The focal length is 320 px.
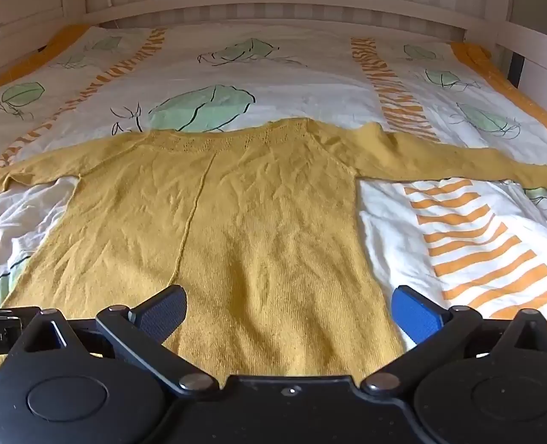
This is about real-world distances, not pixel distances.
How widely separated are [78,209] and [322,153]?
0.342m

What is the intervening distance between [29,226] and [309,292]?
36.7 cm

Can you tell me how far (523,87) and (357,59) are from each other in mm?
592

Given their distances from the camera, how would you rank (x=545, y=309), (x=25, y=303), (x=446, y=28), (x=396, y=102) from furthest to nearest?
(x=446, y=28), (x=396, y=102), (x=25, y=303), (x=545, y=309)

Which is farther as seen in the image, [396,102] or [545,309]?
[396,102]

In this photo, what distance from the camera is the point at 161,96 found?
2.197ft

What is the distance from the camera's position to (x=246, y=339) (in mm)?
225

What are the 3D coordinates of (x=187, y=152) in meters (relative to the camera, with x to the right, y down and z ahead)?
(-0.129, -0.103, 0.454)

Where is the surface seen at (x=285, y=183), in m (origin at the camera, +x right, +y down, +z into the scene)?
(0.014, -0.047, 0.378)

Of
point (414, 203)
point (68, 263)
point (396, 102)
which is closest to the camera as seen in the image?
point (68, 263)

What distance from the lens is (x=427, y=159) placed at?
0.403m

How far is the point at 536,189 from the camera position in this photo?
0.362 m

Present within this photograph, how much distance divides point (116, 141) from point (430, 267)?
50.7cm

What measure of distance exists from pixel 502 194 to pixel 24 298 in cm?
54.0

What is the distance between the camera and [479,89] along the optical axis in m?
0.675

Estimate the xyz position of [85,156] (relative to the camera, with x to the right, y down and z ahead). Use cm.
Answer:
(-31.3, -10.6, 45.2)

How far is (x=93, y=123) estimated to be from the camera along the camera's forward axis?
571 millimetres

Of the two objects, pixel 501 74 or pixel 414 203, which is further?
pixel 501 74

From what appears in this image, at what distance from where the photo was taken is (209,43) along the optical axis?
103.5 centimetres

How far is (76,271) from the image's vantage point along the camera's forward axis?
0.920 feet

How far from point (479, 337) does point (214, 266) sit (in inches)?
9.26

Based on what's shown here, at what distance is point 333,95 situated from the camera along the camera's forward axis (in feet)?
1.998

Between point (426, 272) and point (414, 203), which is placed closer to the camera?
point (426, 272)
